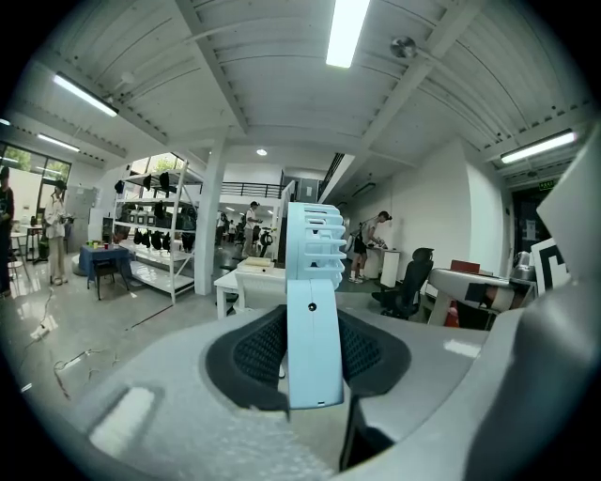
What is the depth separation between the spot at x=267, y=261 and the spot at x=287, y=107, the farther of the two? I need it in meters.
0.34
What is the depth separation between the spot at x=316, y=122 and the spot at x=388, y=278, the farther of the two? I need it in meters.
0.56
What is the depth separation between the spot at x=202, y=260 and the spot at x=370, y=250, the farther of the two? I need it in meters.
1.17
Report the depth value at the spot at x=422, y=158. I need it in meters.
2.00
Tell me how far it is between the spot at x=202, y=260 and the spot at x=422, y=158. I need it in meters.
4.24
